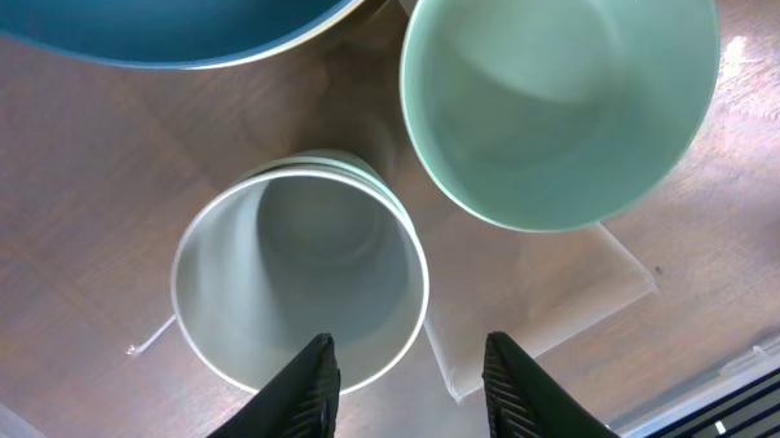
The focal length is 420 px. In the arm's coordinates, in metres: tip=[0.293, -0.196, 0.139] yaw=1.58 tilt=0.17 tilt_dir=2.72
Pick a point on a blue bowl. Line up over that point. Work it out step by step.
Blue bowl: pixel (150, 20)
Where the gripper would land: (395, 188)
Offset right in the picture ≈ -0.093 m
Offset up in the picture ≈ 0.080 m
Picture right, in the arm's axes = (cos(yaw), sin(yaw)) = (cos(1.58), sin(1.58)) = (-0.009, 1.000)
Picture up, in the arm's axes = (-sin(yaw), cos(yaw)) = (-1.000, -0.009)
Move = offset right · picture right + offset up · picture up = -0.093 · (-0.009, 1.000) + 0.080 · (-1.000, -0.009) = (-0.079, -0.094) m
Goal = tip + move = (0.293, -0.196) + (-0.079, -0.094) = (0.214, -0.290) m
Distance to move = √((-0.079)² + (-0.094)²) = 0.123 m
Lined up to begin with (within 0.02 m)? 0.123 ≥ 0.02, so no
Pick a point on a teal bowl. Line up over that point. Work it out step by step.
Teal bowl: pixel (559, 70)
Where the gripper would land: (395, 188)
Offset right in the picture ≈ 0.088 m
Offset up in the picture ≈ 0.065 m
Picture right, in the arm's axes = (cos(yaw), sin(yaw)) = (cos(1.58), sin(1.58)) = (-0.009, 1.000)
Picture up, in the arm's axes = (-sin(yaw), cos(yaw)) = (-1.000, -0.009)
Move = offset right · picture right + offset up · picture up = 0.088 · (-0.009, 1.000) + 0.065 · (-1.000, -0.009) = (-0.066, 0.087) m
Goal = tip + move = (0.293, -0.196) + (-0.066, 0.087) = (0.227, -0.109) m
Distance to move = √((-0.066)² + 0.087²) = 0.109 m
Lined up to begin with (within 0.02 m)? 0.109 ≥ 0.02, so no
